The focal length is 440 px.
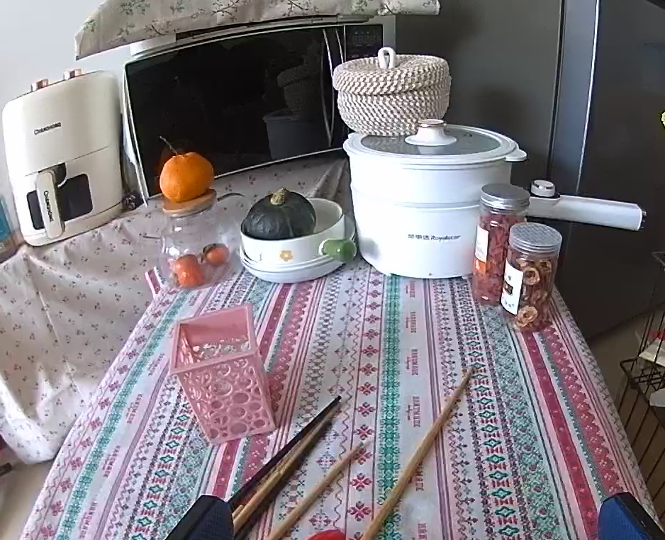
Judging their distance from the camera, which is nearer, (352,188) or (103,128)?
(352,188)

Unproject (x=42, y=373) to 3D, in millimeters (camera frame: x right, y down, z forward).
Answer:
(-586, 156, 714)

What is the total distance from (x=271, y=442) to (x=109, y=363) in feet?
1.825

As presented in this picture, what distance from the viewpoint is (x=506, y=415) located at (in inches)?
14.50

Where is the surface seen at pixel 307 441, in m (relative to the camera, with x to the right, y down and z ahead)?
(-0.026, 0.153, 0.373)

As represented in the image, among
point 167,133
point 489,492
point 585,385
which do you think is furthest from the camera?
point 167,133

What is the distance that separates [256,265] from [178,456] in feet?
0.974

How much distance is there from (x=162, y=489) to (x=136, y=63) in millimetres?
608

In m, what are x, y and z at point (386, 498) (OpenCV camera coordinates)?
(0.038, 0.177, 0.306)

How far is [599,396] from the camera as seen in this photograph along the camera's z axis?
0.366 m

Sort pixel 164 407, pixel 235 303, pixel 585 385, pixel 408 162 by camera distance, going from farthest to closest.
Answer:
pixel 235 303
pixel 408 162
pixel 164 407
pixel 585 385

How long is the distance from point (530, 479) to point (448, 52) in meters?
0.843

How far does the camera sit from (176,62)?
62.3 cm

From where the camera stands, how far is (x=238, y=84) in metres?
0.687

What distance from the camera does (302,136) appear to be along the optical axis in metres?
0.779

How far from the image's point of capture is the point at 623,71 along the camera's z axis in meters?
0.548

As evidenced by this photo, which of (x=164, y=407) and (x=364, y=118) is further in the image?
(x=364, y=118)

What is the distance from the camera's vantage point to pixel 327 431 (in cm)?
38.5

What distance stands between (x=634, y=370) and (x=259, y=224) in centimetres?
58.5

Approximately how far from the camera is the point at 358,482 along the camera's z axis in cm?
32.9

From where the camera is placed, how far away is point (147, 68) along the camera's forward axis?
608 mm

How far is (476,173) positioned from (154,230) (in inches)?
22.48

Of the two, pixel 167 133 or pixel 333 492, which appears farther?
pixel 167 133
